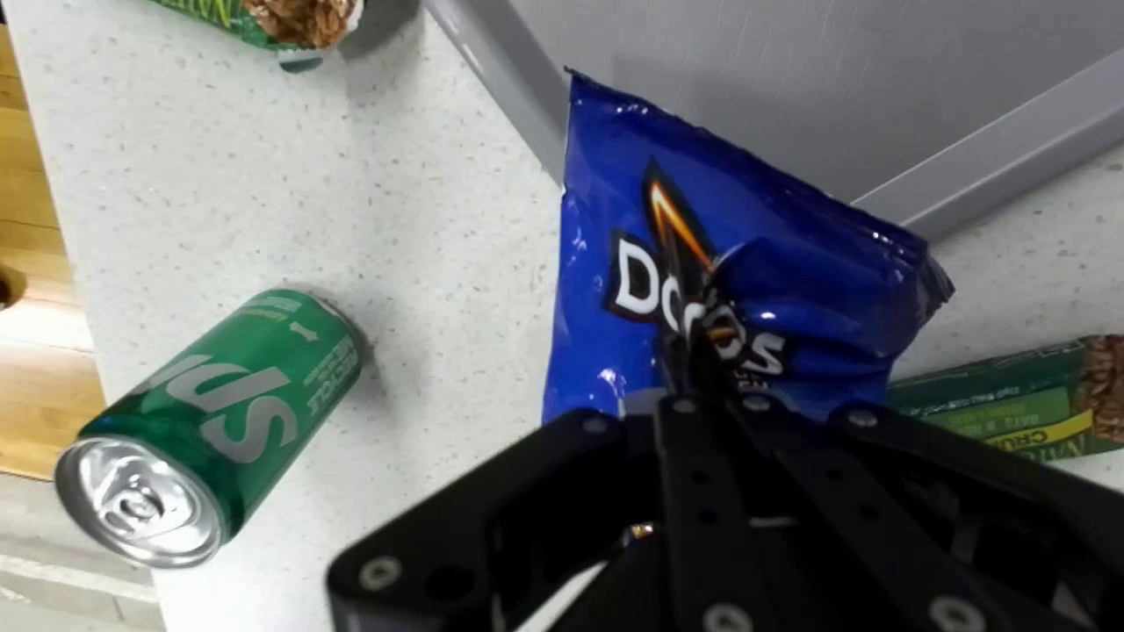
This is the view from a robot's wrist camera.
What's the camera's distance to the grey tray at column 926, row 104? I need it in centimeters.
21.1 centimeters.
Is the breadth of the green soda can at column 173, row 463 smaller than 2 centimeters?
No.
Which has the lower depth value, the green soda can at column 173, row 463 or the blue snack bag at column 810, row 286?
The blue snack bag.
